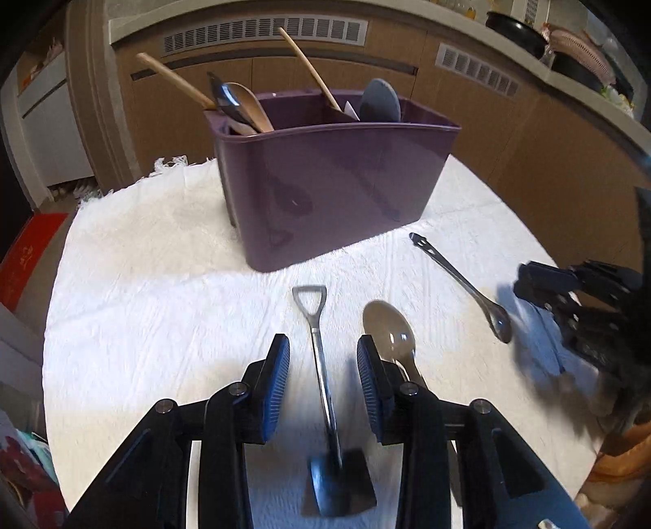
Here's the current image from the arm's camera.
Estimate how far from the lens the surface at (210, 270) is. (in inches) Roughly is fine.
about 7 inches

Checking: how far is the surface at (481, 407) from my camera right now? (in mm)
about 63 millimetres

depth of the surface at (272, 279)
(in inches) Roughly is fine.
about 7 inches

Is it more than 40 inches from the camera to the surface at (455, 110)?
no

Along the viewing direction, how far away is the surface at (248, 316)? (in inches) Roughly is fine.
about 6 inches

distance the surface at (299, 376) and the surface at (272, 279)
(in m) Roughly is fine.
about 0.07 metres

